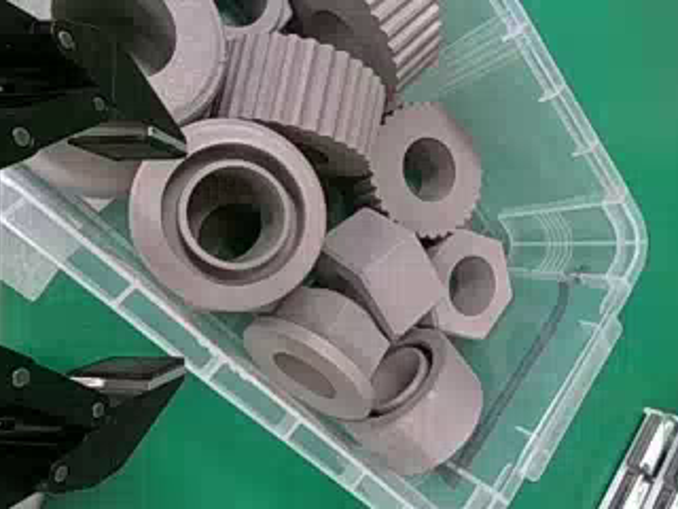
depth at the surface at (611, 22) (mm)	518
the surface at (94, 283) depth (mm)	184
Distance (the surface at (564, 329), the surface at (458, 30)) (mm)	229
